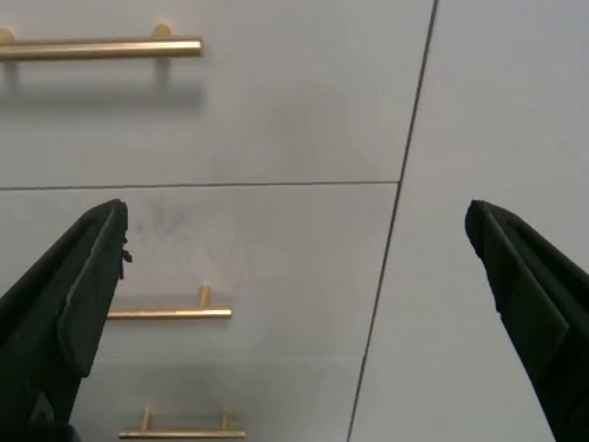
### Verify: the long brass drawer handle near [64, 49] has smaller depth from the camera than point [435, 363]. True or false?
True.

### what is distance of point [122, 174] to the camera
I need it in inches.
12.9 inches.

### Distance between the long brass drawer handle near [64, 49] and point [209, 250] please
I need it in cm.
19.9 centimetres.

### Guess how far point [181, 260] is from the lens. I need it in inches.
15.6 inches.

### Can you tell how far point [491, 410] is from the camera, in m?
0.649 metres.

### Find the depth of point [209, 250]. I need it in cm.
39.1 centimetres.

